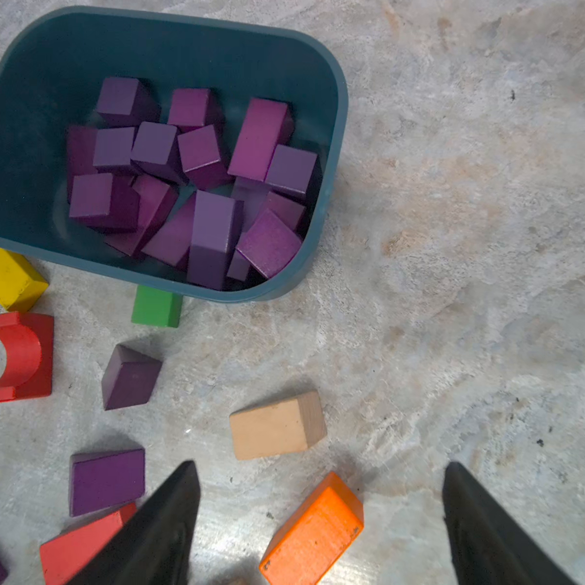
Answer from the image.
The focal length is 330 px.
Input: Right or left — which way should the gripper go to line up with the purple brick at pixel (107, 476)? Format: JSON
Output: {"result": "left"}
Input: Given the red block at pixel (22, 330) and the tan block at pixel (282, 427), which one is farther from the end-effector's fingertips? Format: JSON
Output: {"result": "red block"}
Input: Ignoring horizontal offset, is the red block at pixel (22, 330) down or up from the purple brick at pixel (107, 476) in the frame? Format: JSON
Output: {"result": "up"}
